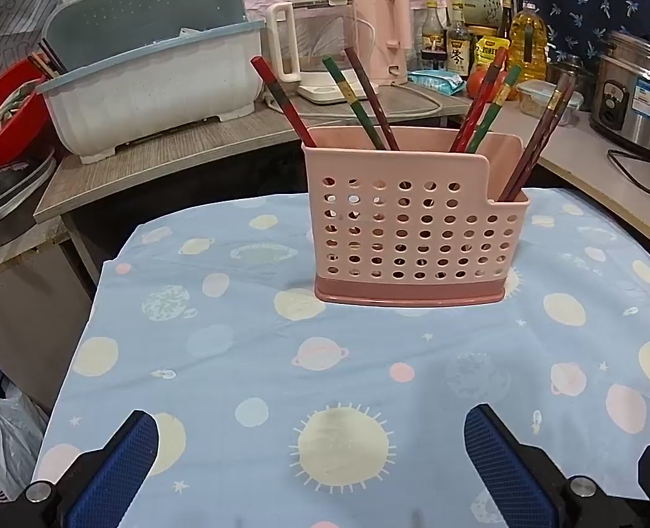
From this vantage point, how far off is point x=298, y=388 (centimeters)? Reply in plain English. 27.1 cm from the camera.
i need the depth for point x=357, y=521
Give it in centimeters. Reply in plain English. 19.0 cm or so.
Work out whether point x=344, y=100 or point x=426, y=440 is the more distant one. Reply in plain English. That would be point x=344, y=100.
In this picture, how far from the camera is point x=31, y=167 (centimeters)? Reply in plain English. I'd estimate 54.8 cm.
Let me know the depth of point x=152, y=369. Give it in centimeters. Reply in plain English. Looks like 28.7 cm.
Quick check: how far is point x=357, y=521 from point x=344, y=100 (centimeters)? Reply in plain English. They're about 66.7 cm apart.
What's the camera's distance to point x=629, y=261 (centimeters)? Reply in plain English. The depth is 37.5 cm.
